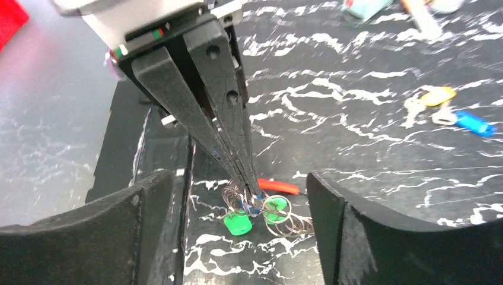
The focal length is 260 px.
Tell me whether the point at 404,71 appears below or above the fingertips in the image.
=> Above
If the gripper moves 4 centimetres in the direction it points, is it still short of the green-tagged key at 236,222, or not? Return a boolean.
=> False
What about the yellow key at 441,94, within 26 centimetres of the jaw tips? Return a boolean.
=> False
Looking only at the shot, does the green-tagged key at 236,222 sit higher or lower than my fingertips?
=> Lower
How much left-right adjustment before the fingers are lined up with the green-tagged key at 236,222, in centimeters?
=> left 0.8
